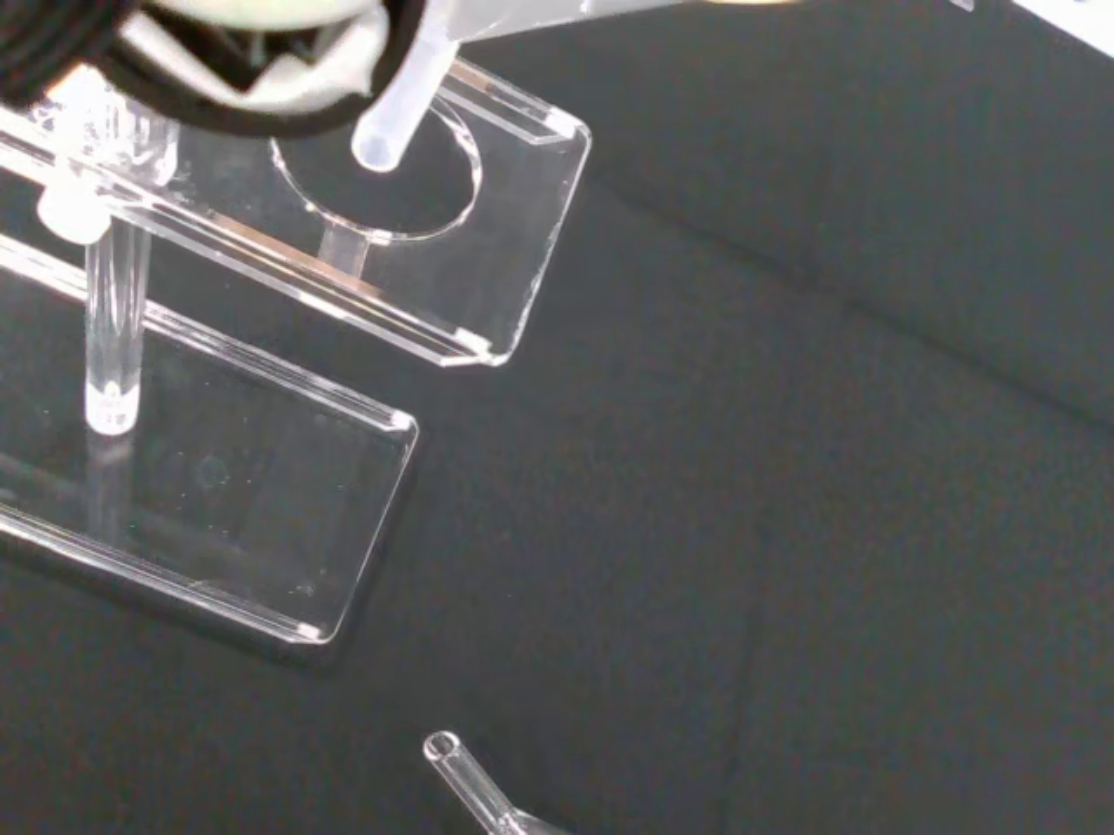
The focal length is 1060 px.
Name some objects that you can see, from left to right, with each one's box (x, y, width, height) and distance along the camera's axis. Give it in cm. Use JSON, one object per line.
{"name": "clear glass tube", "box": [85, 219, 66, 218], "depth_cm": 29.1}
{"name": "clear glass tube", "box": [423, 731, 144, 104], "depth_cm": 36.9}

